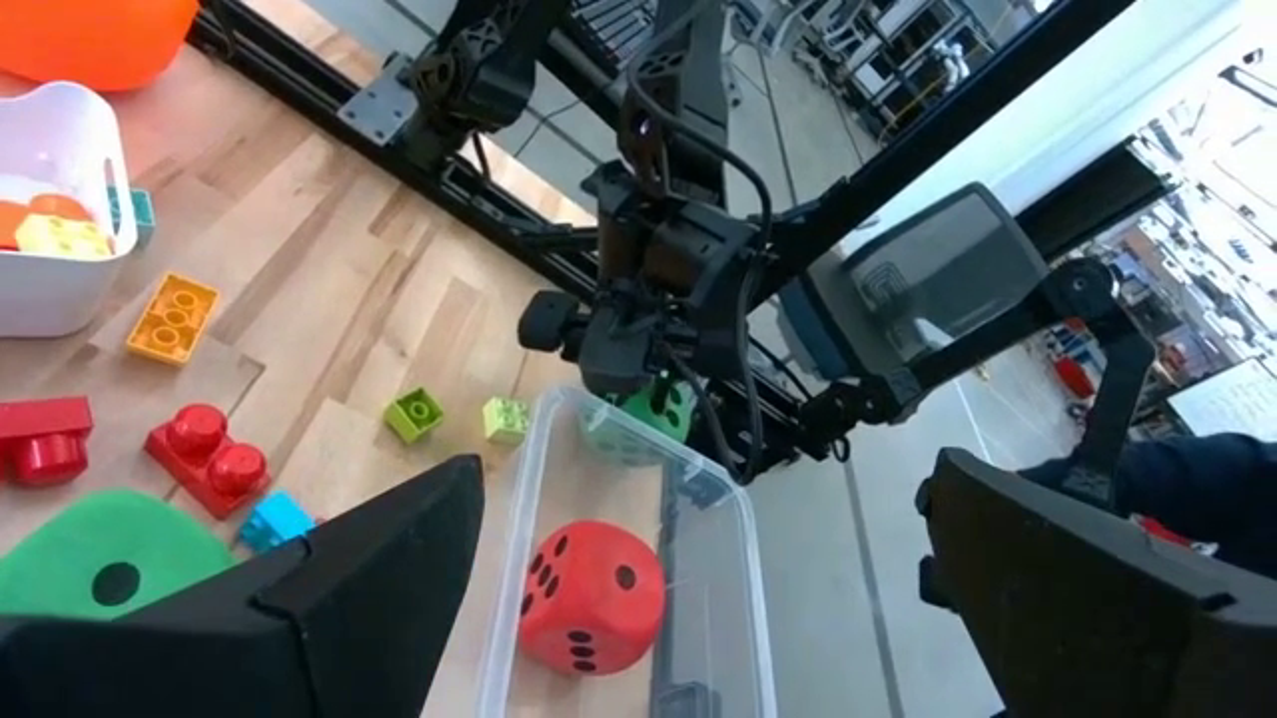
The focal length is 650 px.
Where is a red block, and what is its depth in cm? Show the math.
Location: (214, 465)
Endpoints: (172, 420), (250, 497)
Size in the image = sqrt((250 - 172)^2 + (497 - 420)^2) = 110 px
Physical size ≈ 6.0 cm
Distance from the camera = focal length * physical size / size in the image = 650 * 6.0 / 110 = 35.5 cm
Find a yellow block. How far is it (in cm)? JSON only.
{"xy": [50, 236], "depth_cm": 34.7}
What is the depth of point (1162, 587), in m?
0.062
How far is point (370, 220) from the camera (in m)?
0.598
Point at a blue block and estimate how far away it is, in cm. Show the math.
Location: (276, 521)
Endpoints: (252, 548), (296, 504)
Size in the image = sqrt((296 - 252)^2 + (548 - 504)^2) = 62 px
Physical size ≈ 3.5 cm
Distance from the camera = focal length * physical size / size in the image = 650 * 3.5 / 62 = 36.7 cm
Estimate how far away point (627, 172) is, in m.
0.471
